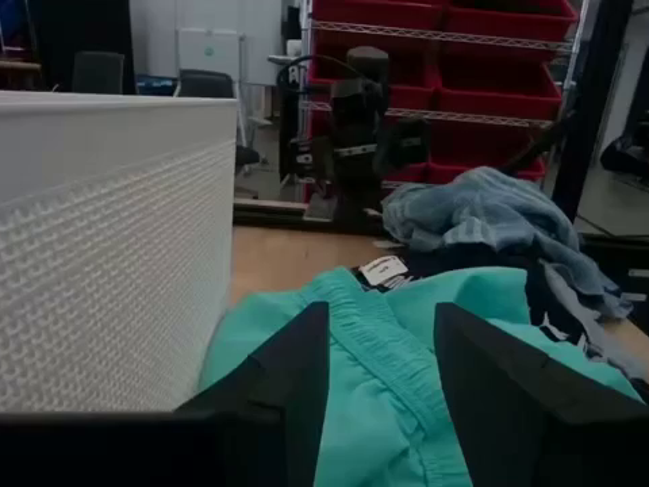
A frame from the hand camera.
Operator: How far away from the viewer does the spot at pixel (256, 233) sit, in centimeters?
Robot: 73.7
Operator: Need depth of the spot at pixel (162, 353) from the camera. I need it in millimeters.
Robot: 209
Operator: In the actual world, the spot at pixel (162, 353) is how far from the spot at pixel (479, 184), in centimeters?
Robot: 49.9
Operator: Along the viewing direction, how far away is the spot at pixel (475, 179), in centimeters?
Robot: 60.5
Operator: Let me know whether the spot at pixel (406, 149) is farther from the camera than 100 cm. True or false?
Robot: false
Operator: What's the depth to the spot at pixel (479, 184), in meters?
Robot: 0.593
